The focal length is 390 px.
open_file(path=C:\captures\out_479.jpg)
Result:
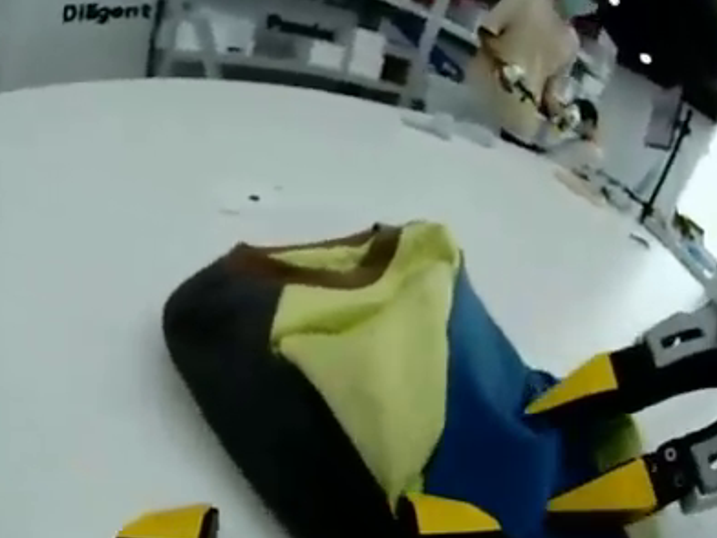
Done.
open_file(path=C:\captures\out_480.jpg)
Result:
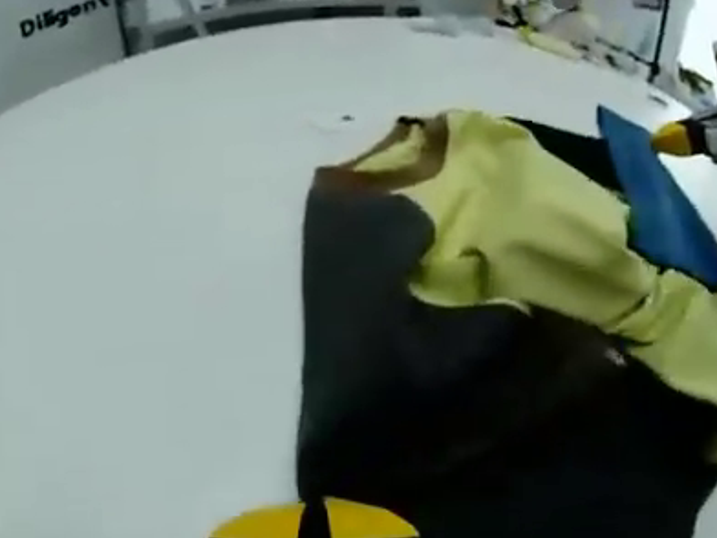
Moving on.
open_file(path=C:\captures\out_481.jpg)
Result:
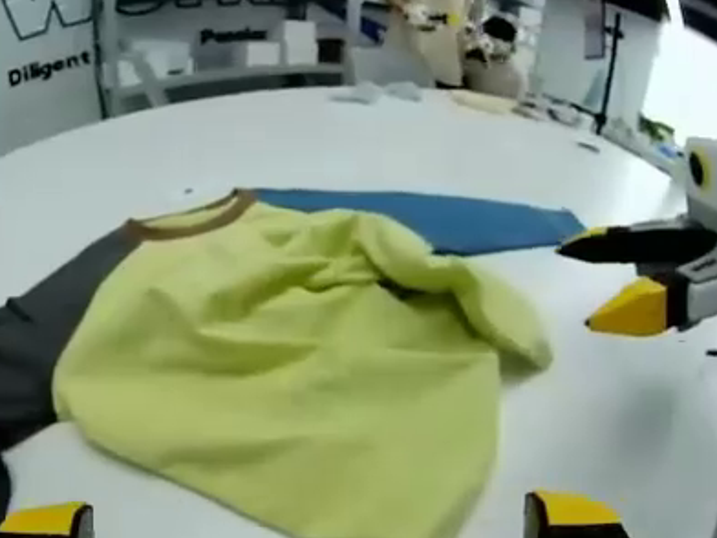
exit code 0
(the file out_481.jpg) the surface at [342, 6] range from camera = 105 in
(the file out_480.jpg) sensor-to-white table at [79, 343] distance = 6 in
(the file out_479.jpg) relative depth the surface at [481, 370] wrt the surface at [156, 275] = -2 in
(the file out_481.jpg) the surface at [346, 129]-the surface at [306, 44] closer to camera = The surface at [346, 129]
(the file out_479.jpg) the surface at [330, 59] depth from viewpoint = 80 in
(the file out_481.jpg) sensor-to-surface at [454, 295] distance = 10 in
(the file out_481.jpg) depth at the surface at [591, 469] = 7 in
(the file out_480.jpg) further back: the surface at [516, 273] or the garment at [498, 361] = The surface at [516, 273]
